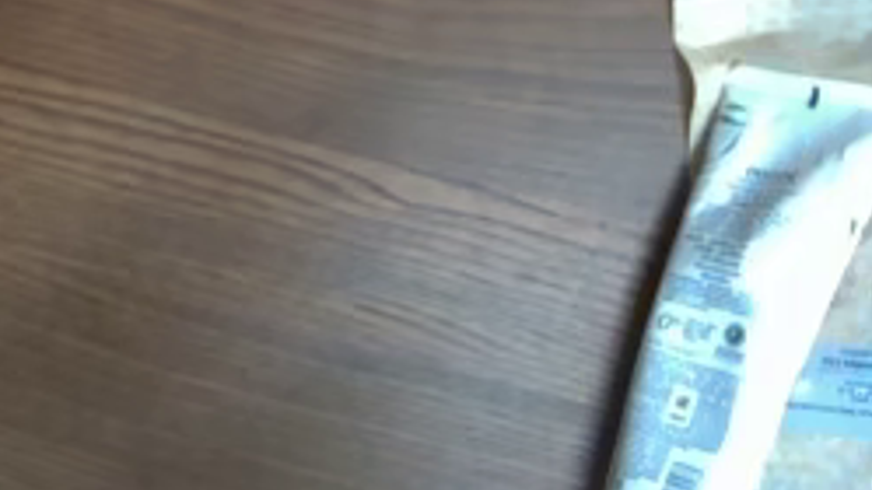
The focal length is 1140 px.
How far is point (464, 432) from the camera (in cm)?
43.0
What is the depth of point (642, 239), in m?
0.443
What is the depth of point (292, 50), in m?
0.449
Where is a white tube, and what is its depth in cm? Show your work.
Location: (810, 138)
Opposite edges: (651, 322), (797, 381)
Size in the image = sqrt((797 - 651)**2 + (381 - 322)**2) = 157 px
Real size ~ 5.2 cm
Distance = focal length * real size / size in the image = 1140 * 5.2 / 157 = 37.8 cm
